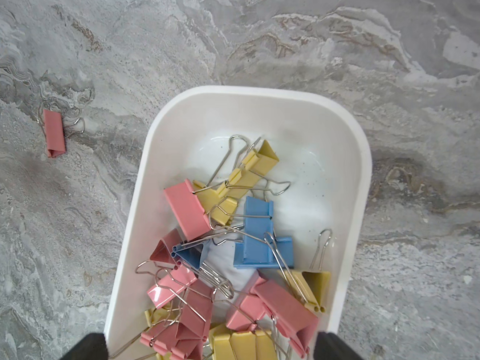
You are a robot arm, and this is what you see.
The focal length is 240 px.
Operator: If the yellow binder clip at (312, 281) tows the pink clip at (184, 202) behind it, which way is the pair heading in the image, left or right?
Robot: right
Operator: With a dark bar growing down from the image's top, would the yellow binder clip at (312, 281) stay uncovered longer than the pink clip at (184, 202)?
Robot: yes
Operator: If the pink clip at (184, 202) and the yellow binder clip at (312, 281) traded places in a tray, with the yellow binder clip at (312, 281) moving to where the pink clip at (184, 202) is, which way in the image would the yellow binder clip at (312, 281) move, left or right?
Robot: left
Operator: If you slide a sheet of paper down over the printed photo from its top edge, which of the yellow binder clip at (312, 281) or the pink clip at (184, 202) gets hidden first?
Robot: the pink clip
